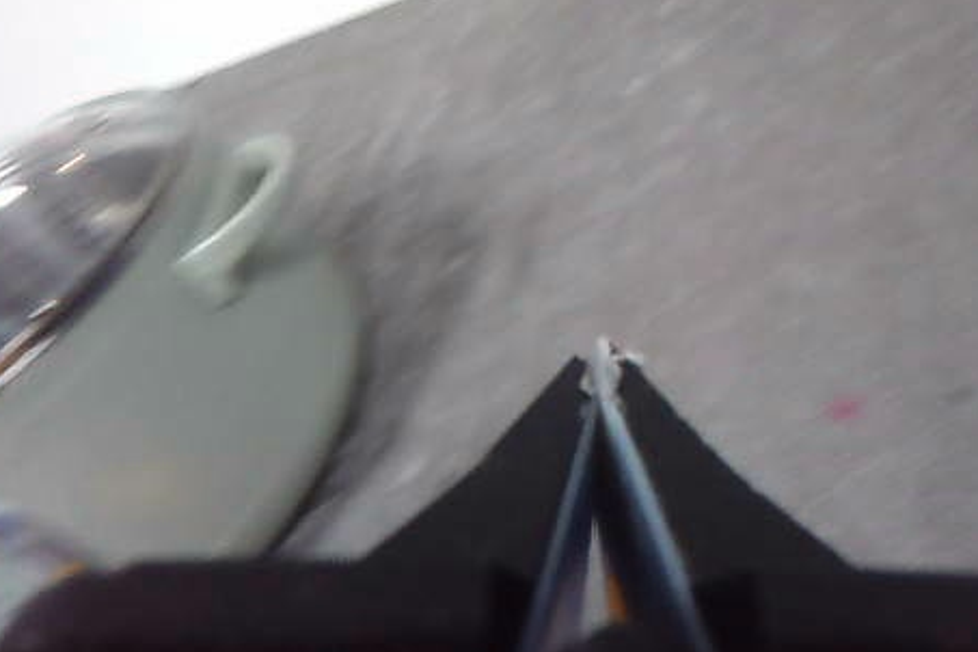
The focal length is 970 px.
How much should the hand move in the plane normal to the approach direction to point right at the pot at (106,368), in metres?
0.167 metres to the left / 0.101 metres down
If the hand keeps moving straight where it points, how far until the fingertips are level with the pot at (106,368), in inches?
6.6 inches
